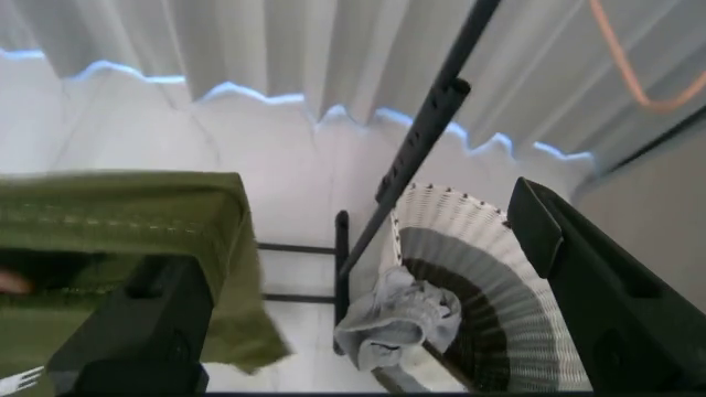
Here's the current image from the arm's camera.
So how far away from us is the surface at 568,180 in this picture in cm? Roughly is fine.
138 cm
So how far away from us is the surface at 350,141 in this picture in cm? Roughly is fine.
127 cm
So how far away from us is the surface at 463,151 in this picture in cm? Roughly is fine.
135 cm
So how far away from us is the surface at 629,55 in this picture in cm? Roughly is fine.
100 cm
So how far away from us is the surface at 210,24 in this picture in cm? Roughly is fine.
105 cm
